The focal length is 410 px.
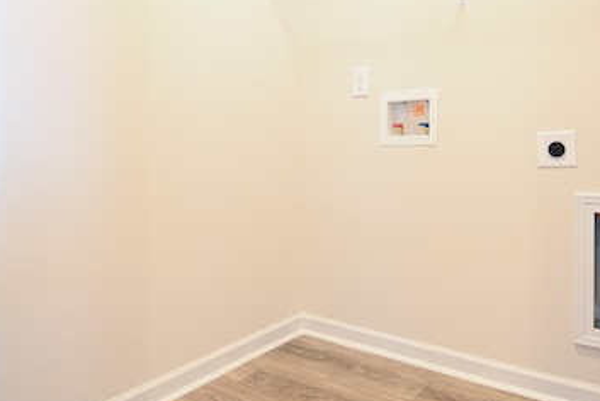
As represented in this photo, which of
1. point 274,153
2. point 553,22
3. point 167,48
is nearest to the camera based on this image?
point 553,22

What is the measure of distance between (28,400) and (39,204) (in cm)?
55

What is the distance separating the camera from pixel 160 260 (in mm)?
1587

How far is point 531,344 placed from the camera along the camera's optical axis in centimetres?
144

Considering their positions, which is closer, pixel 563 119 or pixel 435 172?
pixel 563 119

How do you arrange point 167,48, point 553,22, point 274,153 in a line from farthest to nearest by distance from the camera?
1. point 274,153
2. point 167,48
3. point 553,22

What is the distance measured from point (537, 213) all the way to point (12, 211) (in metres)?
1.64

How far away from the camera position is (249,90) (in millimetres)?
1814

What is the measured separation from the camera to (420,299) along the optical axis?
1722mm

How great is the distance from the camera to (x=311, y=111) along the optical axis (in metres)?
2.01

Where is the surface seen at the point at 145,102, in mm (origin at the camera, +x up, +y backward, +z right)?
(350, -1488, -516)

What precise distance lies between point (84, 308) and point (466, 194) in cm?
137

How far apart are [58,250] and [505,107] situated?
1.55 metres

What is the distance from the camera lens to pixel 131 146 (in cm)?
147

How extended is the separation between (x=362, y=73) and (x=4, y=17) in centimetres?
124

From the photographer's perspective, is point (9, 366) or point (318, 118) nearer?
point (9, 366)

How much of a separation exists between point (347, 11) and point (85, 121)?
1.18m

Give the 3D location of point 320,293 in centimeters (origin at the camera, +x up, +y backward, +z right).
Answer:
(-44, -207, 13)

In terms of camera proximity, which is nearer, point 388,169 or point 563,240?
point 563,240

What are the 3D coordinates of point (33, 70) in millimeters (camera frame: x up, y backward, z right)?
(379, -1255, -735)

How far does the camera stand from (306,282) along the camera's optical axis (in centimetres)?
212

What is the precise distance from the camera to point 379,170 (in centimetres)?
179

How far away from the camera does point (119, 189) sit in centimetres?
146
